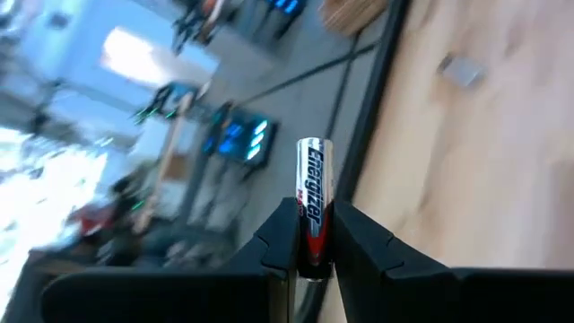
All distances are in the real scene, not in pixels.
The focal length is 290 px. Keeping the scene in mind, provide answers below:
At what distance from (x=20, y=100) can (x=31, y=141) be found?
48.9 centimetres

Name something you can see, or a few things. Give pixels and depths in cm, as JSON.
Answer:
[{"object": "silver battery", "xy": [313, 183], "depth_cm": 10.2}]

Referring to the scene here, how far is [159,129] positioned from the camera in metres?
2.562

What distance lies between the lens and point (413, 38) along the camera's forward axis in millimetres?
394

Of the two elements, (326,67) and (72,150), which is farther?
(72,150)

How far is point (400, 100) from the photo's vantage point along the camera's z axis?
374 mm

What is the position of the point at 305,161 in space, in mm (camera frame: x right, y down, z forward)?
(6, -1, 105)

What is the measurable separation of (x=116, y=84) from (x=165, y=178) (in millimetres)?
1898

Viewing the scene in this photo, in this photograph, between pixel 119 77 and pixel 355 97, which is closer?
pixel 355 97

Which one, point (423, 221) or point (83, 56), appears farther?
point (83, 56)

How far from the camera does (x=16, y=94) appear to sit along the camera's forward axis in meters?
3.337

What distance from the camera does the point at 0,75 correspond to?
3.281 metres

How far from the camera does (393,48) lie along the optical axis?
1.344ft

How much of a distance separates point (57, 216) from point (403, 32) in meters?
4.316

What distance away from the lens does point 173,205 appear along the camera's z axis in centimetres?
268.3

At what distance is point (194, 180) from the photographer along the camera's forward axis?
2716mm

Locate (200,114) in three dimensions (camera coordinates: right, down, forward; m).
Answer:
(-0.852, -0.474, 2.762)

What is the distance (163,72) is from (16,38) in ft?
5.165
